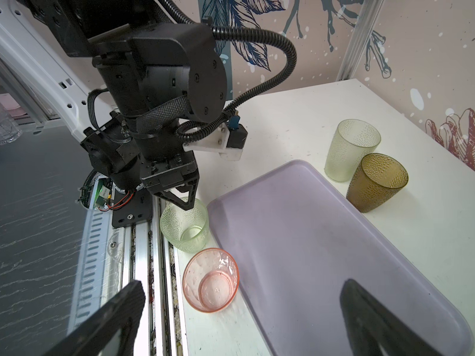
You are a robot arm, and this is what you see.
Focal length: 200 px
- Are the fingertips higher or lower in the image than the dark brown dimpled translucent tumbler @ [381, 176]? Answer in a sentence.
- The fingertips are lower in the image.
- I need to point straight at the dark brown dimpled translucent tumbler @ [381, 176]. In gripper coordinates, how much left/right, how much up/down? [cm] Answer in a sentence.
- It's 27.6 centimetres right and 9.1 centimetres down.
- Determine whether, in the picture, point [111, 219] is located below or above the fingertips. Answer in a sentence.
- In the picture, point [111, 219] is above the fingertips.
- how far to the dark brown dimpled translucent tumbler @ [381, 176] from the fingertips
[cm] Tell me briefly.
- Looks like 40.7 centimetres.
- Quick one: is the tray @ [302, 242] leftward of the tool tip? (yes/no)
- No.
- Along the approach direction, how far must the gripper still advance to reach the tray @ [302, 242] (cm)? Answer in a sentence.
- That'd be 21.4 centimetres.
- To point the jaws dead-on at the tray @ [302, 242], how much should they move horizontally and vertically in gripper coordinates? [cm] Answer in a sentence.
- Move 11.2 centimetres right and 18.3 centimetres down.
